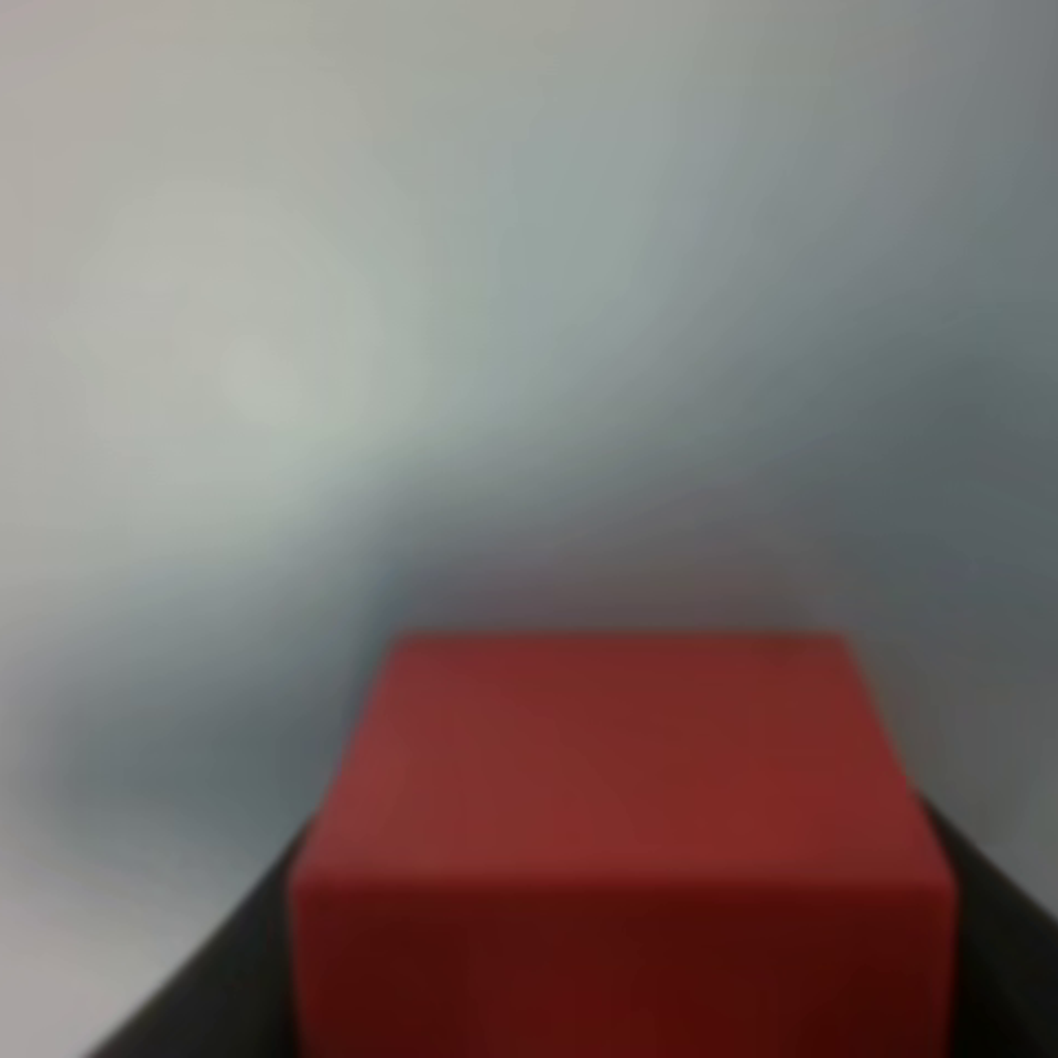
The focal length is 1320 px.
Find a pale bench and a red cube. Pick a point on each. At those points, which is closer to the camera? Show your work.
Pale bench: pixel (292, 331), depth ≈ 11.1 cm
Red cube: pixel (620, 838), depth ≈ 9.1 cm
Compare the depths: 9.1 < 11.1
Answer: red cube
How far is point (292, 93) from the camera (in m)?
0.106
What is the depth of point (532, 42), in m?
0.104
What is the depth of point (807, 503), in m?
0.113
